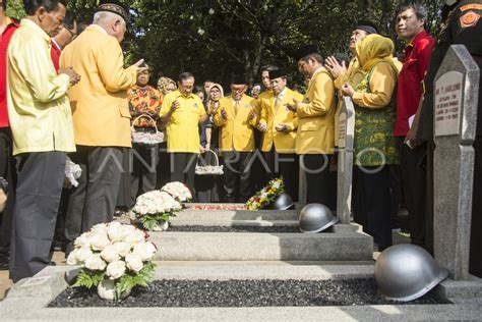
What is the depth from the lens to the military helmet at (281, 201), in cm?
806.2
